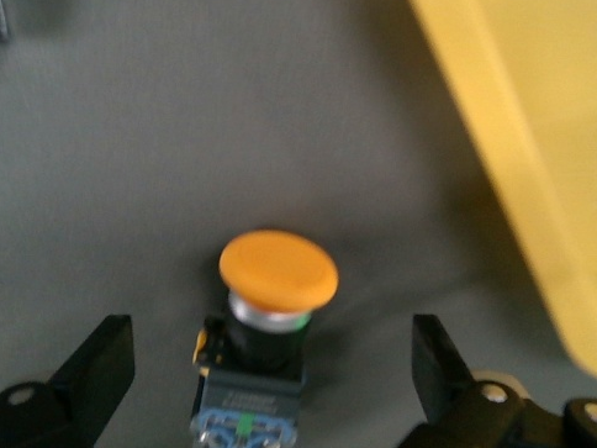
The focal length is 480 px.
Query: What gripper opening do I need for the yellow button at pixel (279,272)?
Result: 3.9 cm
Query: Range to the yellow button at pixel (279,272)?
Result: 15.2 cm
